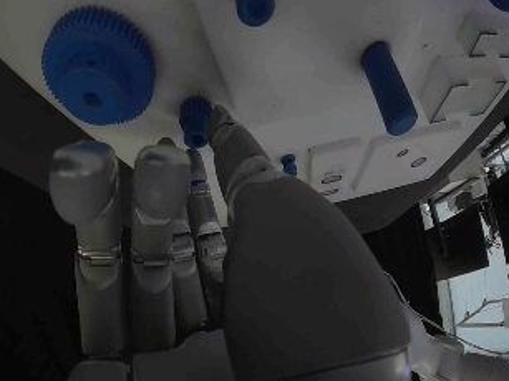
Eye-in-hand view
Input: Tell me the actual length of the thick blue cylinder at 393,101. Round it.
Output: 4 cm
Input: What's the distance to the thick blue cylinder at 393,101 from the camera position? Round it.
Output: 8 cm
